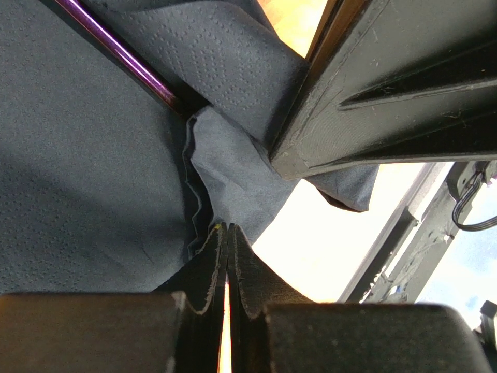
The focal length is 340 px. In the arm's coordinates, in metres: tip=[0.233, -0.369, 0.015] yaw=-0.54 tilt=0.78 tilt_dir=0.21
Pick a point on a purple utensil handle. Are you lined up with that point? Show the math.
Purple utensil handle: pixel (127, 58)
Where the gripper would land if lowered straight down: (221, 228)
Offset right in the picture ≈ -0.039 m
Offset up in the picture ≈ 0.071 m
Picture right, in the arm's axes = (cos(yaw), sin(yaw)) = (cos(-0.54), sin(-0.54)) = (0.858, -0.514)
Picture up, in the arm's axes = (-sin(yaw), cos(yaw)) = (0.514, 0.858)
Move = offset right × picture right + offset up × picture up = -0.039 × (0.858, -0.514) + 0.071 × (0.514, 0.858) = (0.003, 0.081) m
Target = tip + move = (0.233, -0.369) + (0.003, 0.081) = (0.236, -0.288) m
Length of the move = √(0.003² + 0.081²) = 0.081 m
Lined up (within 0.02 m)? 0.081 ≥ 0.02, so no
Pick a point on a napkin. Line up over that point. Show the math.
Napkin: pixel (49, 155)
Where the gripper would land if lowered straight down: (221, 228)
Offset right in the picture ≈ -0.064 m
Offset up in the picture ≈ 0.044 m
Picture right, in the arm's axes = (cos(yaw), sin(yaw)) = (cos(-0.54), sin(-0.54)) = (0.858, -0.514)
Picture up, in the arm's axes = (-sin(yaw), cos(yaw)) = (0.514, 0.858)
Move = offset right × picture right + offset up × picture up = -0.064 × (0.858, -0.514) + 0.044 × (0.514, 0.858) = (-0.032, 0.071) m
Target = tip + move = (0.233, -0.369) + (-0.032, 0.071) = (0.201, -0.298) m
Length of the move = √((-0.032)² + 0.071²) = 0.078 m
Lined up already (within 0.02 m)? 0.078 ≥ 0.02, so no
